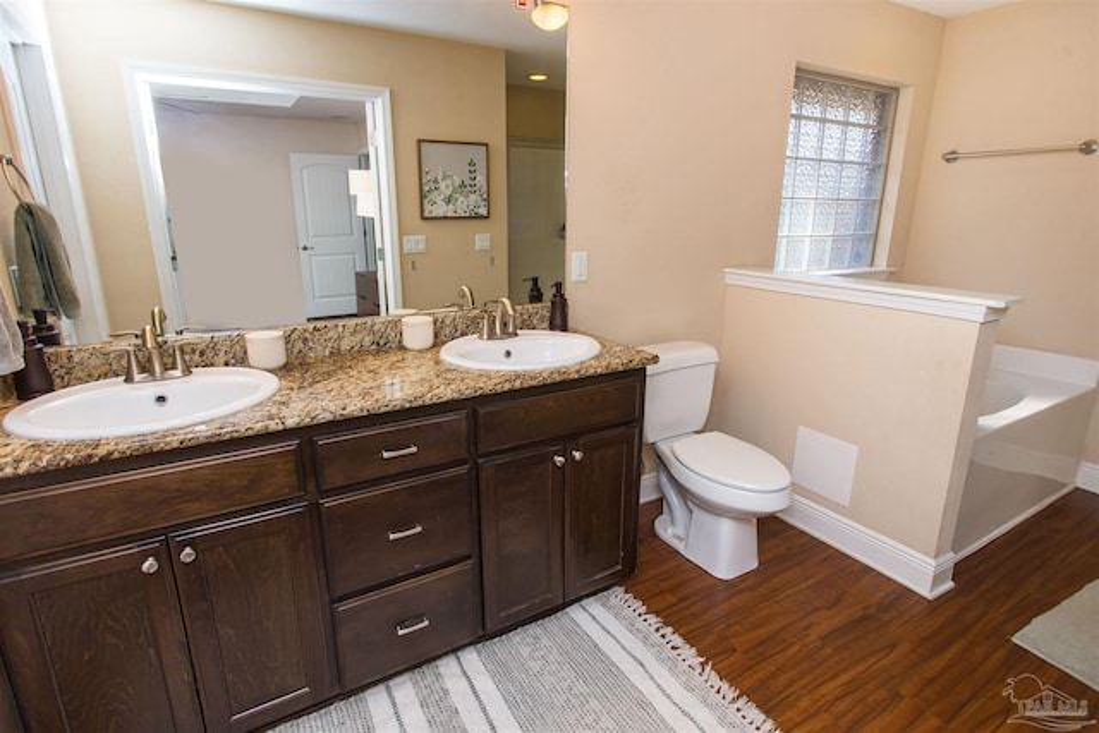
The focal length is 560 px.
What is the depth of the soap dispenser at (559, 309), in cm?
211.7
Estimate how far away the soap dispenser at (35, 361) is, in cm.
135.5
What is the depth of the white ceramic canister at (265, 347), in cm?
161.9
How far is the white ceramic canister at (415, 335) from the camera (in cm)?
185.4
